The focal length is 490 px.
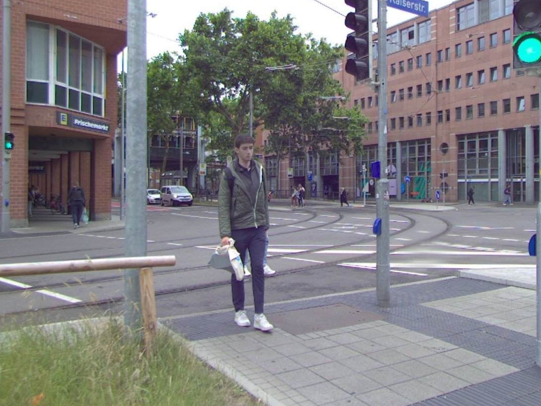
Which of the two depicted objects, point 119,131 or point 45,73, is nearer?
point 119,131

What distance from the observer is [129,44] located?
390cm

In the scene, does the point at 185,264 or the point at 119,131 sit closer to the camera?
the point at 119,131

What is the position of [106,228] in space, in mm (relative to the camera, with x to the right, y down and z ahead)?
(-5780, 873, 17782)

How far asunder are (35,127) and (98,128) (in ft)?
8.09

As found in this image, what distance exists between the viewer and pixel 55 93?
62.8 feet

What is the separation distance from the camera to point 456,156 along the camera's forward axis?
1962 inches

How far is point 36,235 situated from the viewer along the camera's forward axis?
50.3 ft

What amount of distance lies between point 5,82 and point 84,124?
399 centimetres

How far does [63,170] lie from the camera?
107 ft

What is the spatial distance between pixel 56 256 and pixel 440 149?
157 feet

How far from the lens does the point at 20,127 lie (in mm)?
17931

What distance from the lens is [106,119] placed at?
22.0 m

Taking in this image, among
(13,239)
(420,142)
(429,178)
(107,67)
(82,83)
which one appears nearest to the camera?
(13,239)

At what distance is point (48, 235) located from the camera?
15.4 m

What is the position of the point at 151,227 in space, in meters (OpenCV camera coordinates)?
(-4.30, 0.84, 18.14)

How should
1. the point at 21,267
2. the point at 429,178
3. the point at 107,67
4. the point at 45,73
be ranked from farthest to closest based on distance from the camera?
the point at 429,178
the point at 107,67
the point at 45,73
the point at 21,267

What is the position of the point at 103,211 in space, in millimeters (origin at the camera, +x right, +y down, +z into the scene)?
(-7621, 384, 22928)

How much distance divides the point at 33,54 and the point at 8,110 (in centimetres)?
257

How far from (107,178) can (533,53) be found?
21.6 metres

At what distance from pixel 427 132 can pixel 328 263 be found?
47341mm

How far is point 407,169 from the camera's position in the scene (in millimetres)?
50868

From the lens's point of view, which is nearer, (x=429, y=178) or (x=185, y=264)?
(x=185, y=264)
